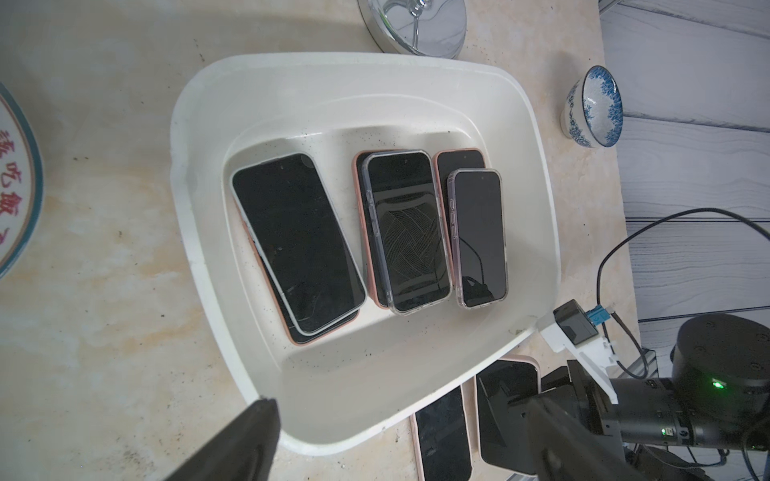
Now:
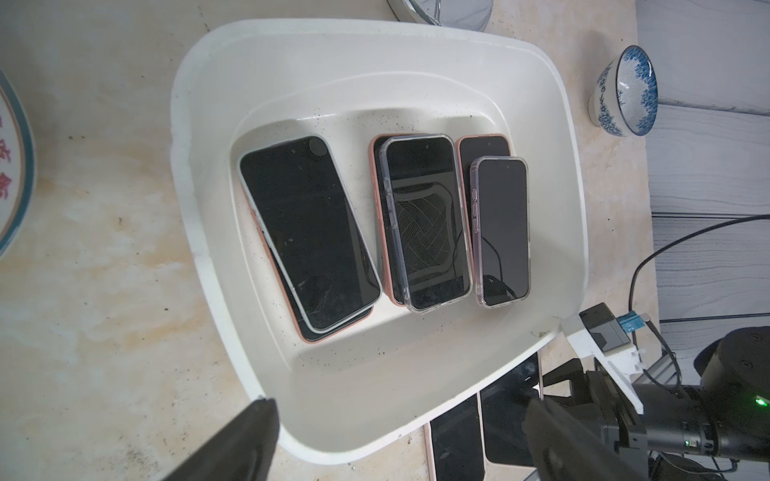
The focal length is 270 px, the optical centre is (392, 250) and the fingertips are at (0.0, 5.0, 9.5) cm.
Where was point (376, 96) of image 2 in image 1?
[359, 116]
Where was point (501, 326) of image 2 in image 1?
[481, 327]
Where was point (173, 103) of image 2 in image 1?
[173, 128]
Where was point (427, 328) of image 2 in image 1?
[411, 330]
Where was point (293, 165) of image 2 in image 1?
[282, 180]
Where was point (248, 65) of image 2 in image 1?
[240, 93]
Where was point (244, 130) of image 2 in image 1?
[236, 149]
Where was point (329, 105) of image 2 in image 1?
[315, 125]
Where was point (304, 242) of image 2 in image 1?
[292, 250]
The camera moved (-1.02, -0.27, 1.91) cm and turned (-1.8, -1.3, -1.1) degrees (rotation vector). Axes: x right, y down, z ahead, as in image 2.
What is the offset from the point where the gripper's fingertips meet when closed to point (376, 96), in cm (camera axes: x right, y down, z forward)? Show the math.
Same point in image 1: (359, 116)
Lens distortion: small
Corrected for the turn = (359, 116) rotated by (1.8, 1.3, 1.1) degrees = (367, 105)
Disparity in x = 367 - 376 = -9 px, too small to triangulate
Estimated depth ≈ 25.9 cm
Right of the camera ≈ -1.5 cm
Down from the camera ≈ -14.0 cm
Offset = (right, down, depth) - fingertips = (-1.5, -14.0, 25.9) - (0.0, 5.0, 9.5) = (-1.5, -19.0, 16.4) cm
Between the fingers? no
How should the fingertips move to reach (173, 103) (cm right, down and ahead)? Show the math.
Same point in image 1: (173, 128)
Lens distortion: small
Corrected for the turn = (173, 128) rotated by (1.8, 1.3, 1.1) degrees = (182, 116)
Disparity in y = 116 - 103 = 13 px
Pixels from centre = 116 - 250 = -134 px
Depth = (focal length × move down - pixels from centre × move ahead) / disparity = (270 × (-0.27) - (-134) × 1.91) / 13 = (-72.9 - (-255.94)) / 13 = 183.04 / 13 = 14.1 cm
Right of the camera ≈ -11.5 cm
Down from the camera ≈ -7.3 cm
Offset = (right, down, depth) - fingertips = (-11.5, -7.3, 14.1) - (0.0, 5.0, 9.5) = (-11.5, -12.3, 4.6) cm
Between the fingers? no
